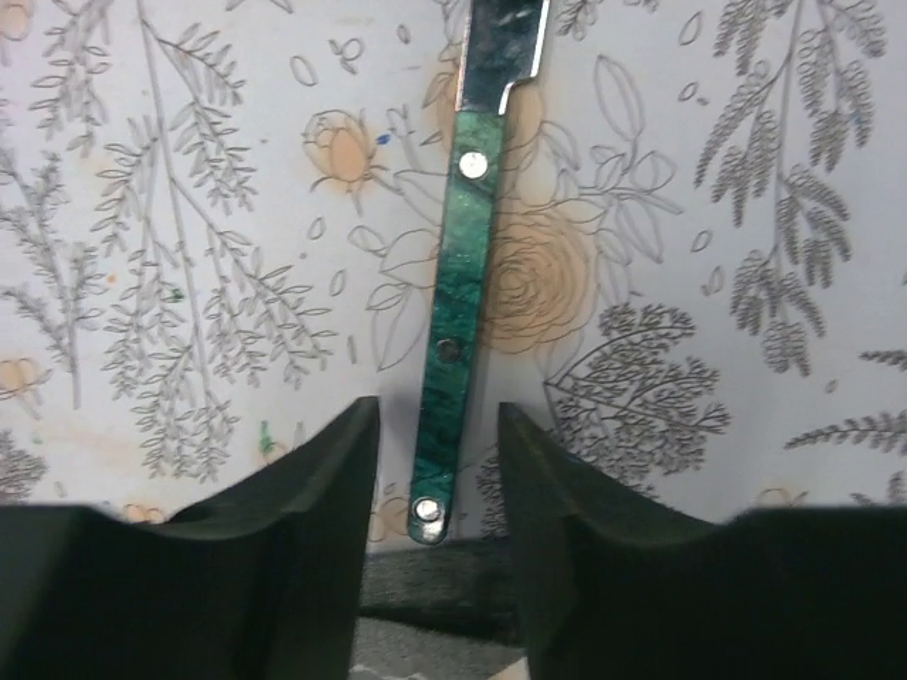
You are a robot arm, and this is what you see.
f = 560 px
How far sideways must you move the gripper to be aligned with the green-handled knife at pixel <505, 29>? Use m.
0.015 m to the right

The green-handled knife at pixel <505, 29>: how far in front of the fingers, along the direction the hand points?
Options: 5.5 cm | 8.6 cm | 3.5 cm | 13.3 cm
5.5 cm

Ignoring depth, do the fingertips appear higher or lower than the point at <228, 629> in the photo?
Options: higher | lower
higher

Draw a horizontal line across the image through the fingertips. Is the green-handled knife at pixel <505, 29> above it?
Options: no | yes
yes

